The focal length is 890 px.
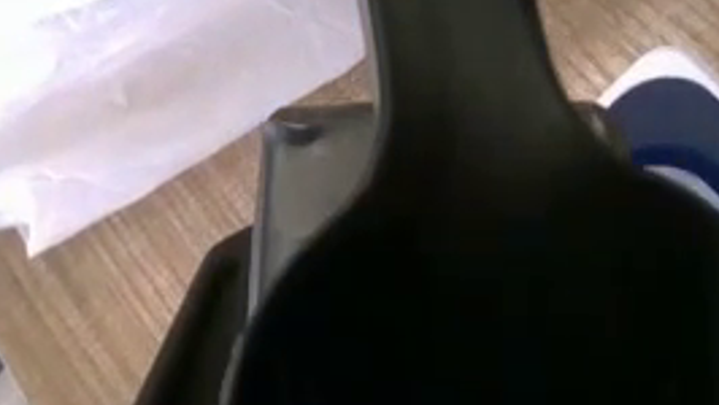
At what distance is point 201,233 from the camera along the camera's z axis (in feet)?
0.897

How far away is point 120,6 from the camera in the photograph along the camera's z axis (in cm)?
21.8

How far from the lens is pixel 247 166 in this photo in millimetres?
273

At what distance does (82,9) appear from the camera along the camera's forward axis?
0.216m

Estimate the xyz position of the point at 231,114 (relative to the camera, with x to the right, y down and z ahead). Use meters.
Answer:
(-0.036, -0.025, 0.256)

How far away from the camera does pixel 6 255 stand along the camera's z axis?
11.67 inches

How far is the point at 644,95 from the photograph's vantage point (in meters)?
0.194

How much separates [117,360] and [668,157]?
6.85 inches

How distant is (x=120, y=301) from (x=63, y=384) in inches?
1.32

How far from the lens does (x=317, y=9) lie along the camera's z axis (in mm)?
246

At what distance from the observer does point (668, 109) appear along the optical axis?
7.57 inches

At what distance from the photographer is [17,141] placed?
0.820 feet

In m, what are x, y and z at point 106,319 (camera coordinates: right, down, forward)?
(-0.080, 0.038, 0.278)

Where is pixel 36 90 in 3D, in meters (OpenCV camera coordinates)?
(-0.086, -0.030, 0.237)
